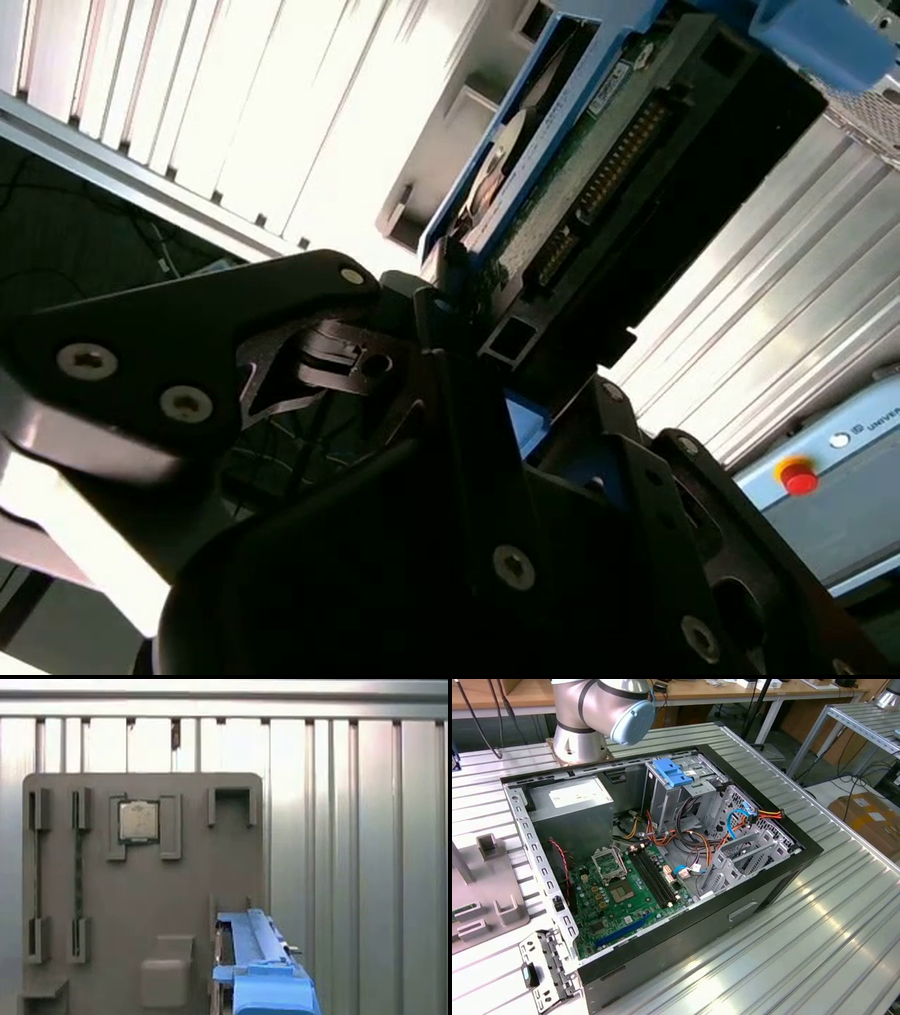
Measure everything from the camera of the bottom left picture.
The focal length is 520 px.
Along the camera's viewing axis, the ribbed desk at (442, 884) is 469 mm out.
Measured in 3D, the distance from the ribbed desk at (442, 884) to the grey plate at (106, 923) is 301 mm.
In camera coordinates, the grey plate at (106, 923) has a depth of 451 mm.
The spot at (266, 766) lies at roughly 467 mm from the camera.
From where the picture was taken, the spot at (421, 784) is about 470 mm away.
Along the camera's viewing axis, the spot at (149, 759) is 462 mm out.
The 3D distance between the spot at (266, 766) and the spot at (79, 908) comes to 205 mm.
Straight-line distance, the spot at (146, 753) to the spot at (355, 688): 197 mm.
